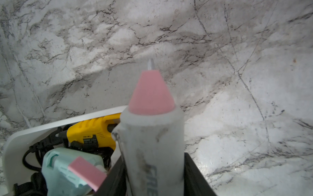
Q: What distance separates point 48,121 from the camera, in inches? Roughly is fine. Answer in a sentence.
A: Point 48,121 appears at a camera distance of 9 inches.
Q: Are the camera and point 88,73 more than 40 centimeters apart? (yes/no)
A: no
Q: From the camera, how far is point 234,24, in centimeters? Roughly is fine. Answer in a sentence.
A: In camera coordinates, point 234,24 has a depth of 14 centimeters.
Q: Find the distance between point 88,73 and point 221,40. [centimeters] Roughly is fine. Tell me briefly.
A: Straight-line distance, point 88,73 to point 221,40: 21 centimeters.
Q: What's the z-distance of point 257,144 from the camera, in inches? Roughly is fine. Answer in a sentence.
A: The estimated depth of point 257,144 from the camera is 6 inches.
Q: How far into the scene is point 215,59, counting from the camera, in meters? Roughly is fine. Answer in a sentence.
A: The z-distance from the camera to point 215,59 is 0.15 meters.
